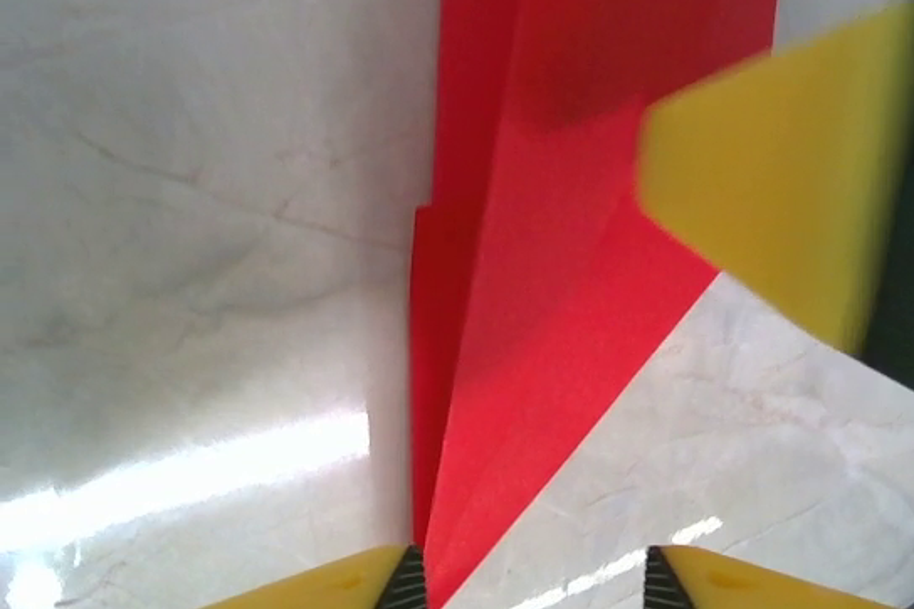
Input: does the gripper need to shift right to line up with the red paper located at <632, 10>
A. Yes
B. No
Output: A
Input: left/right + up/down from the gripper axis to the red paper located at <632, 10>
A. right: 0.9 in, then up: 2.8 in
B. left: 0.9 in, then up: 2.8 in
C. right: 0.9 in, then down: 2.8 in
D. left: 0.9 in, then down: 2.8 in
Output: A
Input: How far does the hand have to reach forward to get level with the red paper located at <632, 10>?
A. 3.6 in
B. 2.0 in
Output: A
